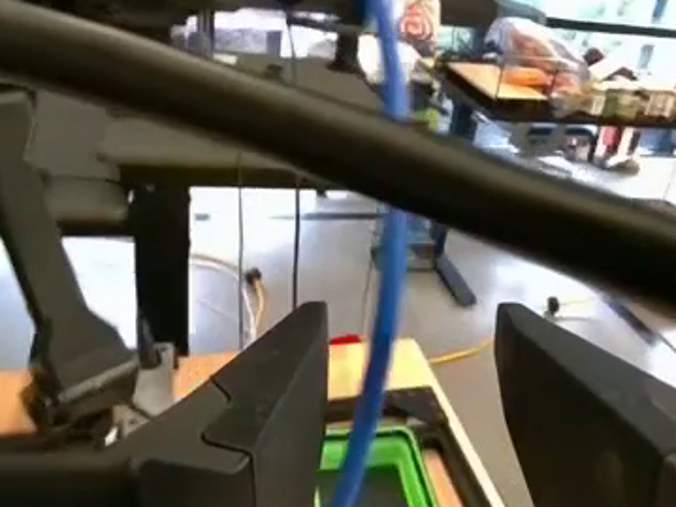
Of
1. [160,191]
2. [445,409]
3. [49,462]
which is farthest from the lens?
[160,191]

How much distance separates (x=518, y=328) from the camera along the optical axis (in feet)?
0.306

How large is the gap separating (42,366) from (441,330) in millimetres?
1811

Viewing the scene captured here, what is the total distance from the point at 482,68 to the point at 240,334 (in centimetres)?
133.0

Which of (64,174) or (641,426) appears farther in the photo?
(64,174)

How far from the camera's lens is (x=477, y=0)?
126.19 inches

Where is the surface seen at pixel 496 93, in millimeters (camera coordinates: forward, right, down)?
(2012, 538, -543)

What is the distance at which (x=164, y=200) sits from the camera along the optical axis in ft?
2.709

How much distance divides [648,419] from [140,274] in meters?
0.864

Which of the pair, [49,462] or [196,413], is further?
[196,413]

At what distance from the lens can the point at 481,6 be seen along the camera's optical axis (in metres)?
3.227

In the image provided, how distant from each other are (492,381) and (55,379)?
1.681 metres

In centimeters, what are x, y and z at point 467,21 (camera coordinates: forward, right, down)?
(324.7, 71.8, -127.7)

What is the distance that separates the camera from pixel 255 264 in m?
2.448

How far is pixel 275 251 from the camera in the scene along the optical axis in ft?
8.415

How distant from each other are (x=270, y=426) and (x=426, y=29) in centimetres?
303.8

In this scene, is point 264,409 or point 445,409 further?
point 445,409

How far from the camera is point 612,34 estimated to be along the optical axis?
356.9 centimetres

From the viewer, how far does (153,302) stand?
2.927 feet

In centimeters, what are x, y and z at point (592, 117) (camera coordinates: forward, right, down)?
(205.2, 88.6, -47.2)

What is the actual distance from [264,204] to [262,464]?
9.405 feet

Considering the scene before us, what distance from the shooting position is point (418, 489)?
605mm

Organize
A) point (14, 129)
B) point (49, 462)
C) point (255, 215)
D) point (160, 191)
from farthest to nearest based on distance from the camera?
point (255, 215)
point (160, 191)
point (14, 129)
point (49, 462)
